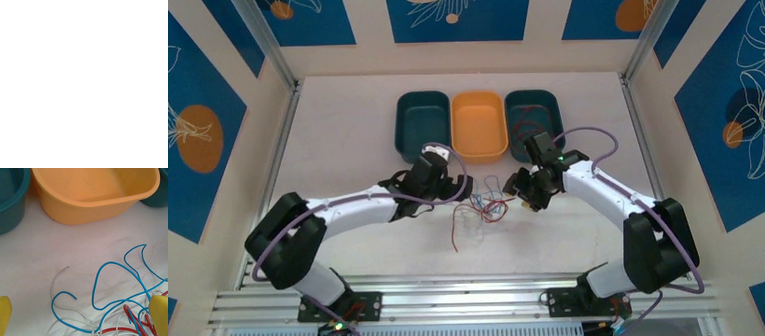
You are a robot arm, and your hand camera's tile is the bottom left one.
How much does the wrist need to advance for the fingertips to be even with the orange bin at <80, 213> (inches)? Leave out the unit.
4
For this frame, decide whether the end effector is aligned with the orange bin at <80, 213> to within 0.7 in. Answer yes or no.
no
